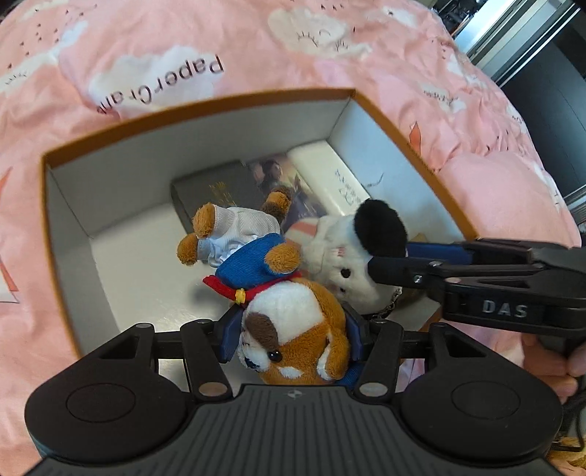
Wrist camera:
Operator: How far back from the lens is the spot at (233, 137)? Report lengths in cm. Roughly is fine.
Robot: 22 cm
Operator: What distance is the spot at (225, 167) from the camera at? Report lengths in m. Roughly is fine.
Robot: 0.25 m
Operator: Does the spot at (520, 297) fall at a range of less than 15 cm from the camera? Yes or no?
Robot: yes
